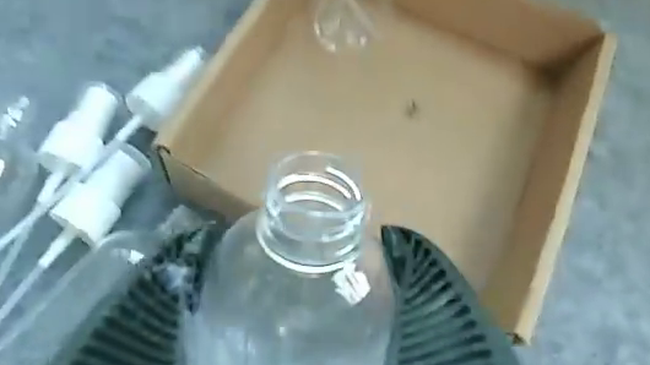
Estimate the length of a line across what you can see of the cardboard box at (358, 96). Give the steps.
Physical size ≈ 15.3 cm
Endpoints: (226, 40), (575, 188)
Size in the image = √((575 - 226)² + (188 - 40)²) = 379 px
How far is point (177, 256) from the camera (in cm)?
10.7
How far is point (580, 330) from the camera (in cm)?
23.4
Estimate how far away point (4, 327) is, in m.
0.21
